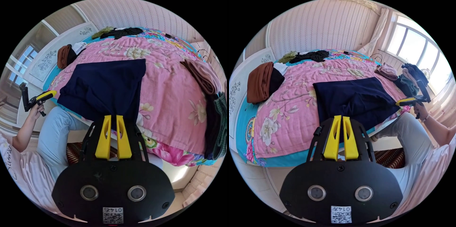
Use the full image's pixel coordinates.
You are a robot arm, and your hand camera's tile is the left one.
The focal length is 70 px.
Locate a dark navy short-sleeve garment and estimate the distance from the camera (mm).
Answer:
(106, 82), 217 mm

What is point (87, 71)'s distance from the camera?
26.7 centimetres

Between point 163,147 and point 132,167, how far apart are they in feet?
0.59

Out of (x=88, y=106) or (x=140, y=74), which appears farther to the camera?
(x=88, y=106)

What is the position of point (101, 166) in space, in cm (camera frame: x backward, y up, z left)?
(-4.5, -4.1, 1.0)

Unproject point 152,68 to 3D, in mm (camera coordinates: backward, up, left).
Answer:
(-191, 185, -153)

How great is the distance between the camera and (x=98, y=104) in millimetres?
209

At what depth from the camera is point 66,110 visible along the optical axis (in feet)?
1.23

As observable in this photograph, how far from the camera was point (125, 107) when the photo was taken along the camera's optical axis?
18.1 centimetres

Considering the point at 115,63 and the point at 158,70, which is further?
the point at 115,63

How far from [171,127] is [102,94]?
23.6cm

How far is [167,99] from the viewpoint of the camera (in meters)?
0.16

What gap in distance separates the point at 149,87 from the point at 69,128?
19.74 inches

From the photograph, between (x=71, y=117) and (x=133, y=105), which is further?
(x=71, y=117)

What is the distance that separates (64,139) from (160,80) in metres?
0.52

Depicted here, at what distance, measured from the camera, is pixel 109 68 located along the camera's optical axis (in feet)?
0.77

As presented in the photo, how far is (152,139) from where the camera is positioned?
0.17m

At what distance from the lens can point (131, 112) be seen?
183 millimetres
